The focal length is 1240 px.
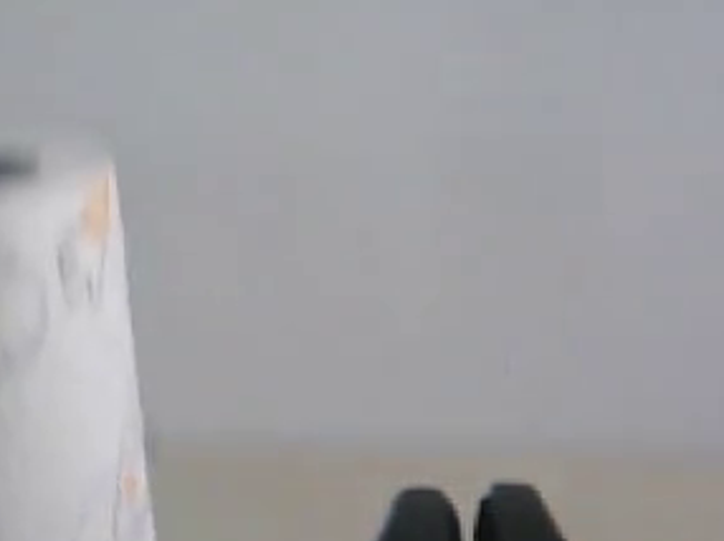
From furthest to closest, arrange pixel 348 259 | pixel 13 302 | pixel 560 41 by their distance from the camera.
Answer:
1. pixel 348 259
2. pixel 560 41
3. pixel 13 302

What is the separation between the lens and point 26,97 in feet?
2.26

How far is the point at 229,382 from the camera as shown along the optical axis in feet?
2.37

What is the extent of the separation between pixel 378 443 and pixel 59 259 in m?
0.46

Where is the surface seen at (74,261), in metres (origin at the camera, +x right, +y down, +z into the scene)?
(-0.064, -0.002, 0.288)

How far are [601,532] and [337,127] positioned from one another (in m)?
0.25

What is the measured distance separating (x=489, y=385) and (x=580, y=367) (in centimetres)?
5.2

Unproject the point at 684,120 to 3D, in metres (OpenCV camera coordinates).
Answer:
(0.166, -0.078, 0.630)

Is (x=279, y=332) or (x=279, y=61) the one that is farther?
(x=279, y=332)

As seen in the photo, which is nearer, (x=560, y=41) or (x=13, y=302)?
(x=13, y=302)

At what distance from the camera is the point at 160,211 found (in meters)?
0.70

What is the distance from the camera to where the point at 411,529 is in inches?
4.22

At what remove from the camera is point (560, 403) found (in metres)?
0.69

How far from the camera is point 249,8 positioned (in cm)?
65.2

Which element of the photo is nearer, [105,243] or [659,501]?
[105,243]

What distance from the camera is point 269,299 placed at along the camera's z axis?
0.70 meters

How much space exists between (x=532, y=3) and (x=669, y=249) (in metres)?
0.15

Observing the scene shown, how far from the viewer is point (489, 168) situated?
657 mm

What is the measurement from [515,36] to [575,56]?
1.29 inches

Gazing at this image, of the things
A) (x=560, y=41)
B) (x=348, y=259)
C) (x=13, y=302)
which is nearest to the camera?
(x=13, y=302)

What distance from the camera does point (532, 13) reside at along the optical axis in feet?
2.05

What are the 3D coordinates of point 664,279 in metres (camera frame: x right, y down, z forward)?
(0.162, 0.005, 0.659)

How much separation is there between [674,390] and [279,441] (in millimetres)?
228
